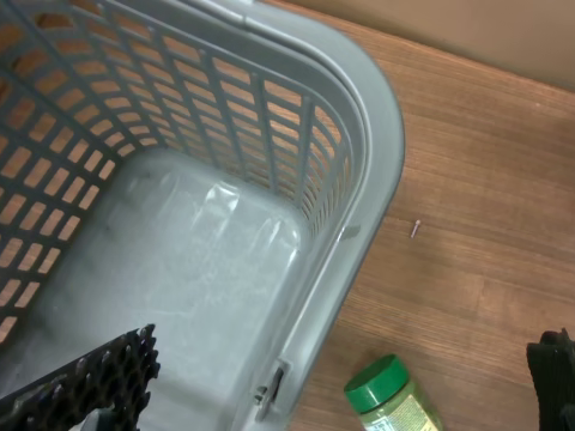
The lateral and vertical move bringing the gripper in line with the grey basket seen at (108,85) is 7.9 inches to the left and 1.1 inches up.
The along-axis distance from the fingertips to the grey basket works out to 10.8 inches.
